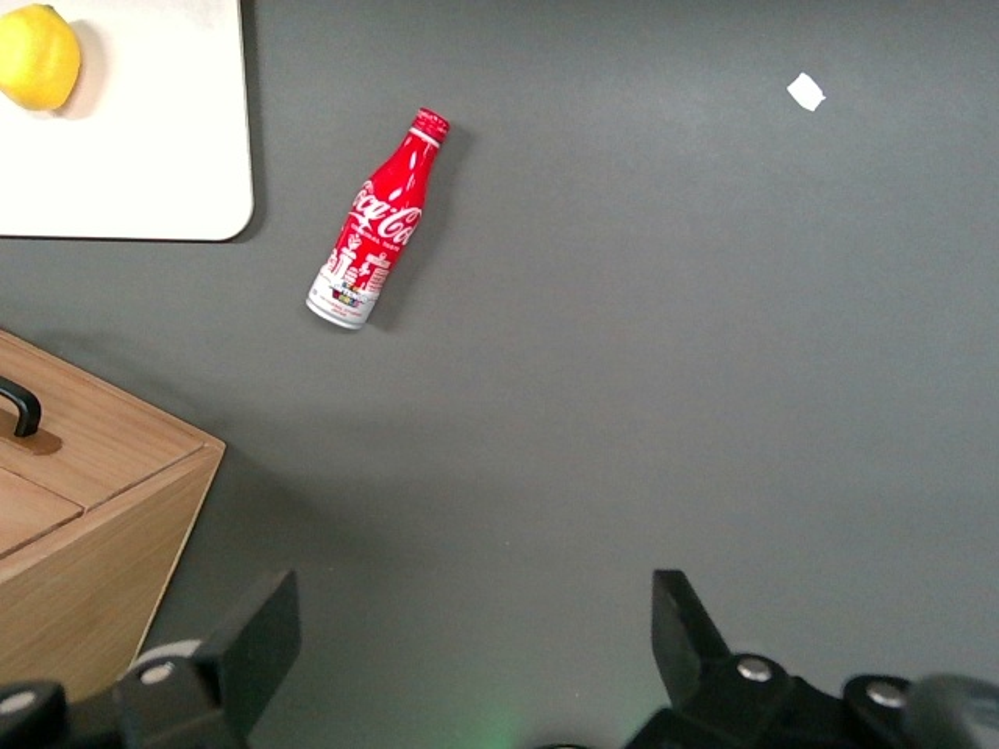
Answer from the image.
If you cut the picture in two and binned the half without the yellow lemon, which half, left or right, did you bin?

right

A list of the two items meant to run from left to right was accidentally written right to left. Which item heads that mistaken list, the yellow lemon or the coke bottle located at (x=386, y=211)?

the coke bottle

